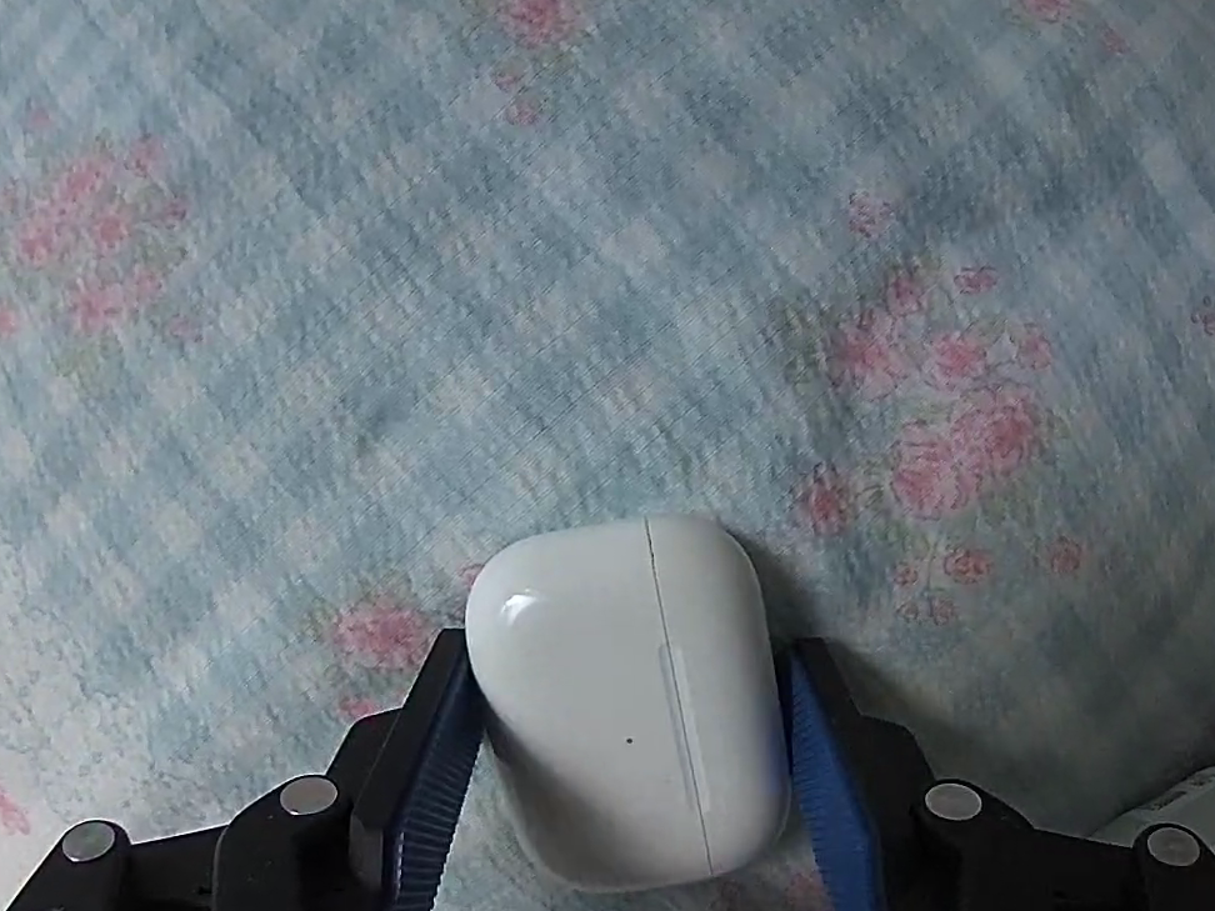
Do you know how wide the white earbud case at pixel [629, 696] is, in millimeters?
42 millimeters wide.
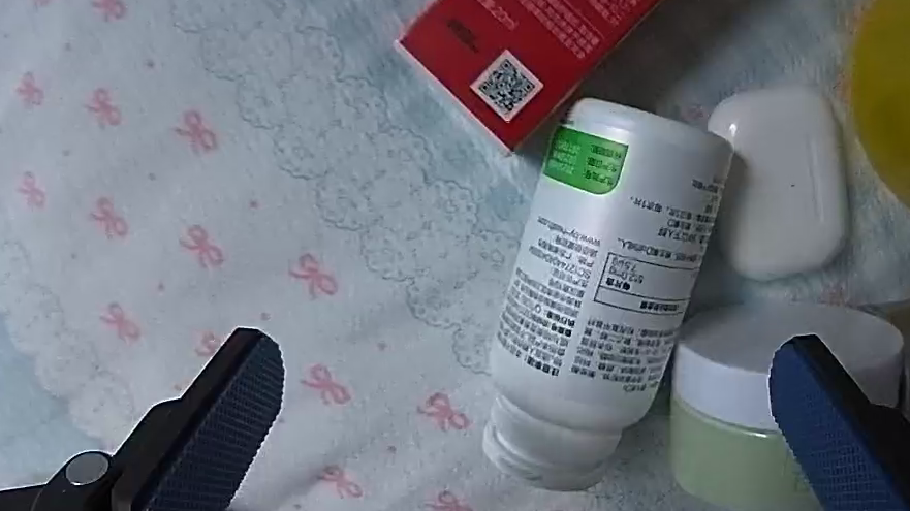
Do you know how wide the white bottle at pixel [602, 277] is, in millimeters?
48 millimeters wide.
